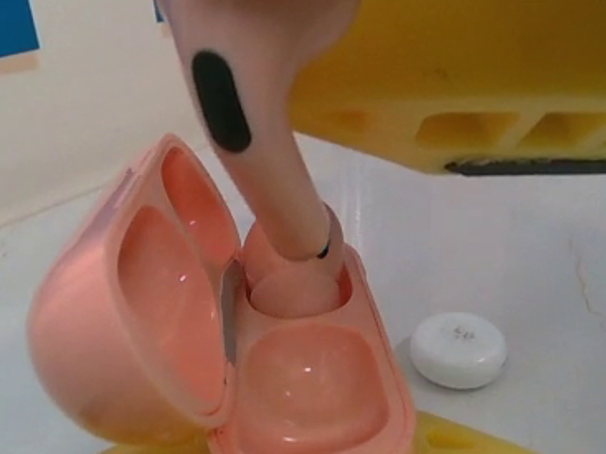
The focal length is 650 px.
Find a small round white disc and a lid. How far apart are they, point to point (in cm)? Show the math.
Small round white disc: pixel (458, 347), depth ≈ 33.1 cm
Lid: pixel (131, 321), depth ≈ 5.5 cm
Gap across the image ≈ 11.0 cm
Depth gap = 33.1 - 5.5 = 27.6 cm
Distance = √(gap across the image² + depth gap²) = √(11.0² + 27.6²) = 29.7 cm
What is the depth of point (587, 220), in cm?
48.6
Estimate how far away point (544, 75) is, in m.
0.064
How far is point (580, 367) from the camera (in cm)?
34.0
